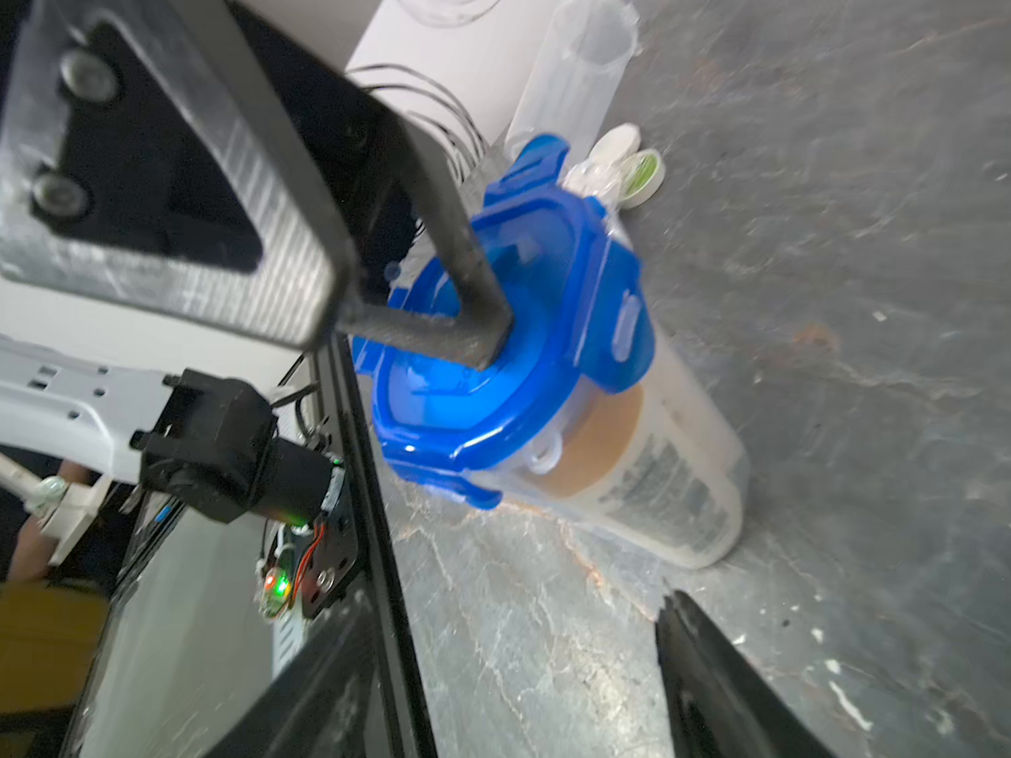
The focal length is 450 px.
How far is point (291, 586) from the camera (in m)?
0.371
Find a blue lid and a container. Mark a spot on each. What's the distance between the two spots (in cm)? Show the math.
Blue lid: pixel (454, 417), depth ≈ 11.1 cm
Container: pixel (589, 42), depth ≈ 41.2 cm
Gap in the image plane ≈ 29.2 cm
Depth gap = 41.2 − 11.1 = 30.1 cm
Distance = √(gap in the image plane² + depth gap²) = √(29.2² + 30.1²) = 41.9 cm
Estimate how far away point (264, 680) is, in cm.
35.6
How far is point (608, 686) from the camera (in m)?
0.196
